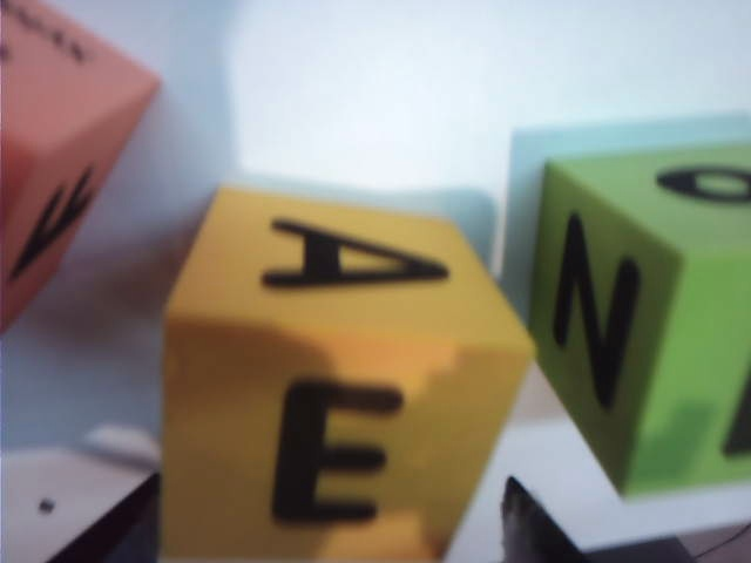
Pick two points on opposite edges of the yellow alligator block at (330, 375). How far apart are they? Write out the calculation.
True span ≈ 5.0 cm
Endpoints: (162, 374), (524, 377)
Span in the image = √((524 − 162)² + (377 − 374)²) = 362 px
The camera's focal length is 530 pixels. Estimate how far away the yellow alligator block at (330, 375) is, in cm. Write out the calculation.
Distance from the camera = focal length × true span / span in the image = 530 × 5.0 / 362 = 7.3 cm
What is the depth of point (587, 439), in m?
0.11
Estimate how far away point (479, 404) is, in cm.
8.0
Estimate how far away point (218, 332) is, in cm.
6.8
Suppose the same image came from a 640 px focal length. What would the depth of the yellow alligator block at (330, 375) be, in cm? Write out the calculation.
Distance from the camera = focal length × true span / span in the image = 640 × 5.0 / 362 = 8.8 cm
